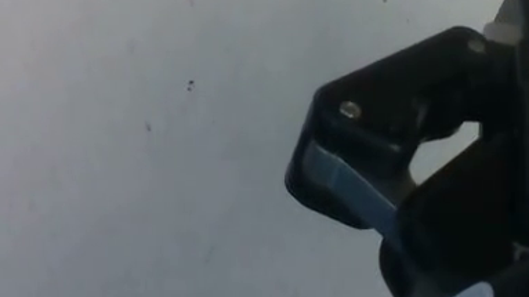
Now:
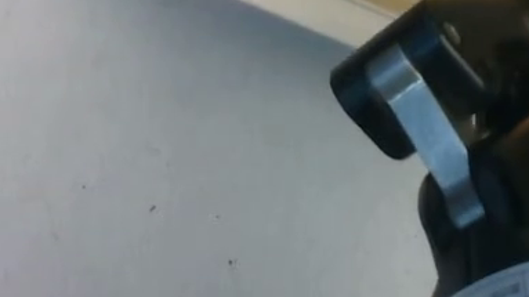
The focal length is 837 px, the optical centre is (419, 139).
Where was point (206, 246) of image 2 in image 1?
[367, 36]
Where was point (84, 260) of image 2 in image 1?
[224, 36]
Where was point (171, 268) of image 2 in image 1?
[324, 59]
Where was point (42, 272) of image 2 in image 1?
[173, 46]
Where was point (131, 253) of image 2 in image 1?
[279, 34]
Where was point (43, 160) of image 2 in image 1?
out of view
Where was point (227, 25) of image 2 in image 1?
out of view
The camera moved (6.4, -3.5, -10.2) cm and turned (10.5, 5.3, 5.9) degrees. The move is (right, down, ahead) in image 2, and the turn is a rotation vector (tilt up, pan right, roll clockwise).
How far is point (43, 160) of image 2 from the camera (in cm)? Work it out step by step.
In image 1: out of view, so can't triangulate
Estimated depth ≈ 47.7 cm
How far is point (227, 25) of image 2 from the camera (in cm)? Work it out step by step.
In image 1: out of view, so can't triangulate
Estimated depth ≈ 47.8 cm
